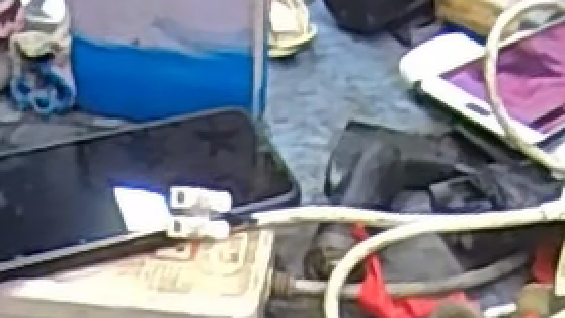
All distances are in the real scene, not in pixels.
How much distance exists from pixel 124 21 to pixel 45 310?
182mm

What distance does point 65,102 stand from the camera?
2.110ft

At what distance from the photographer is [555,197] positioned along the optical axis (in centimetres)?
51.0

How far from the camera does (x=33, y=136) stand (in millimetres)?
552

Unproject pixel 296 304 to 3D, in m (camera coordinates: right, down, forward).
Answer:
(0.006, 0.063, 0.511)

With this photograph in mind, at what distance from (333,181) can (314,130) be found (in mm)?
85

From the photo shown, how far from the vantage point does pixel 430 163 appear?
58.2 cm

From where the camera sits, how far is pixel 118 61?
63.1 centimetres

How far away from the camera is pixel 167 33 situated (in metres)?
0.600

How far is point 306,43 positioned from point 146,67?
0.366ft

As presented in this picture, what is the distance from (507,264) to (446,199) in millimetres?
43

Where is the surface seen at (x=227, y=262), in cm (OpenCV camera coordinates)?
(-2.2, 4.3, 49.1)

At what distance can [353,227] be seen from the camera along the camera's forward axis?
50.1cm

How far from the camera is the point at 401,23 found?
0.733 metres

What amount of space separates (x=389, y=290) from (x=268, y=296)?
53mm

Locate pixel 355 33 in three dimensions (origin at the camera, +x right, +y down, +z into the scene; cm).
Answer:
(4.6, -7.9, 73.6)

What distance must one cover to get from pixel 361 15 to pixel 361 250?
26.7 centimetres

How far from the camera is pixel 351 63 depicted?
0.706m
